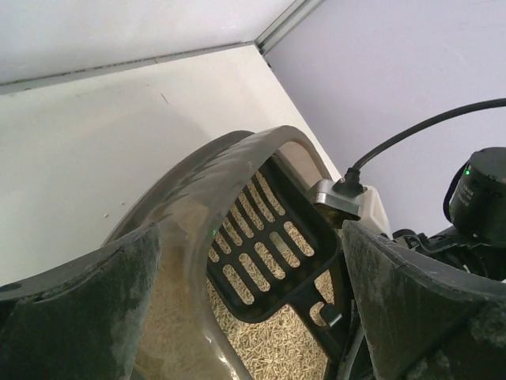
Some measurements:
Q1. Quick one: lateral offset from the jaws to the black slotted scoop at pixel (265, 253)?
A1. 1.0 centimeters to the right to line up with the black slotted scoop at pixel (265, 253).

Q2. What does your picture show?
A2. A black slotted scoop is between the gripper's dark fingers, over a see-through greyish container with tan granules in it.

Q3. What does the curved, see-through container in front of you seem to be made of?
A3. Translucent plastic

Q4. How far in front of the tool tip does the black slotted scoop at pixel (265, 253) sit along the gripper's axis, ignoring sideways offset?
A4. Around 3.0 centimeters to go.

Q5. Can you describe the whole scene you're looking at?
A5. A smoky, see-through container with a curved rim sits on a white surface, with tan granules inside it. A black scoop with rows of slots is tilted over the granules, between two dark gripper fingers. A black cable and other dark hardware are on the right, and plain pale surfaces fill the background.

